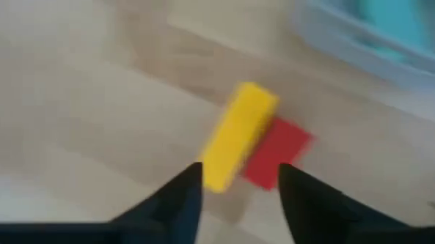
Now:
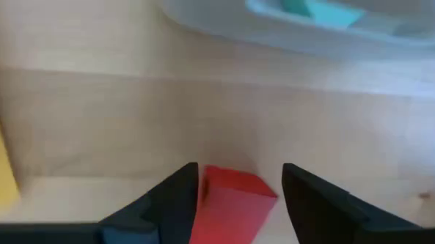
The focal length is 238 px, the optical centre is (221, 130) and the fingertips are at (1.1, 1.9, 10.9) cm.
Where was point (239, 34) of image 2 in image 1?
[332, 51]
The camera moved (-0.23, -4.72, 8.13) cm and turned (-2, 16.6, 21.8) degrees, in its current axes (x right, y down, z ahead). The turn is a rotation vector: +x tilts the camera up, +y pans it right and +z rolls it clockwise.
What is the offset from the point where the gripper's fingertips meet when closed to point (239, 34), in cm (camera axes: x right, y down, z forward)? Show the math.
Same point in image 1: (332, 51)
Lens distortion: too large to triangulate
Depth by eye ≈ 11.3 cm
Right of the camera = (x − centre x) × depth ÷ focal length = (239 − 221) × 11.3 ÷ 238 = 0.9 cm
Down from the camera = (y − centre y) × depth ÷ focal length = (34 − 130) × 11.3 ÷ 238 = -4.6 cm
From the fingertips = (right, down, depth) − fingertips = (0.9, -4.6, 11.3) − (1.1, 1.9, 10.9) = (-0.2, -6.5, 0.4) cm
Would the fingertips close on that exact spot? no
